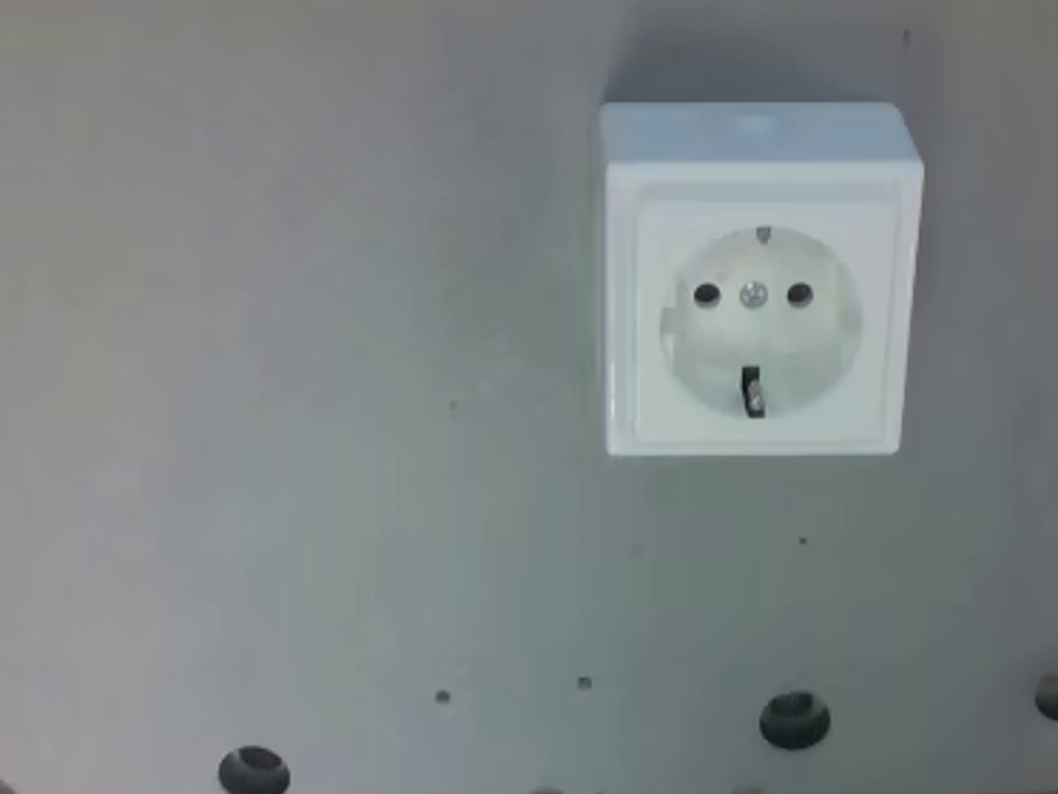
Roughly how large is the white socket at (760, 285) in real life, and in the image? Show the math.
Actual size ≈ 7.3 cm
Edges: (760, 106), (760, 453)
Size in the image = 453 - 106 = 347 px
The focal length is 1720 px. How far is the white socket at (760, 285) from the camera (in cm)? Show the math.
Depth = focal length · actual size / size in the image = 1720 · 7.3 / 347 = 36.2 cm
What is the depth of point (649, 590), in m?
0.423
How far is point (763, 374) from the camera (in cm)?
35.8
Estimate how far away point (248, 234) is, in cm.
38.2
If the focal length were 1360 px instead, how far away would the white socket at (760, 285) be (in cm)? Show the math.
Depth = focal length · actual size / size in the image = 1360 · 7.3 / 347 = 28.6 cm
